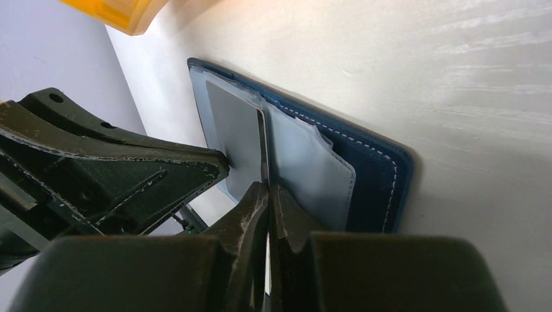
Query: Need depth of the spot at pixel 280,225 from the camera.
Result: 9.0 cm.
Query: Need depth of the spot at pixel 185,161 from the camera.
Result: 16.5 cm.
Query: Need depth of the spot at pixel 433,86 from the camera.
Result: 6.9 cm.
Query: Need depth of the spot at pixel 48,259 from the camera.
Result: 3.2 cm.
